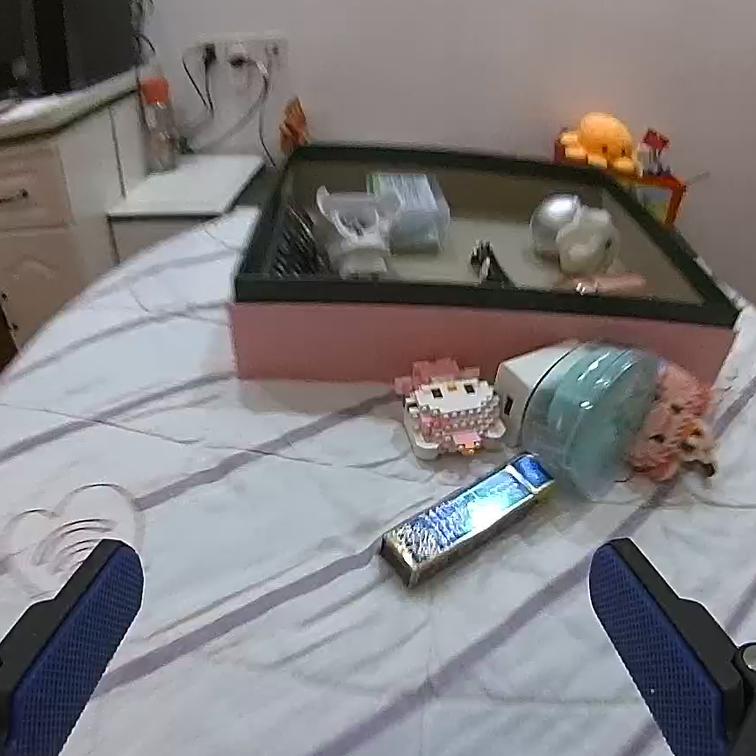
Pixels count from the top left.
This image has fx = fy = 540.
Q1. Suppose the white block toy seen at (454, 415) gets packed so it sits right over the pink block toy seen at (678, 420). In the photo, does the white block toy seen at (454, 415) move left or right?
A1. Right.

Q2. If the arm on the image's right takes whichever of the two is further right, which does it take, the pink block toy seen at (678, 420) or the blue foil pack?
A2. The pink block toy.

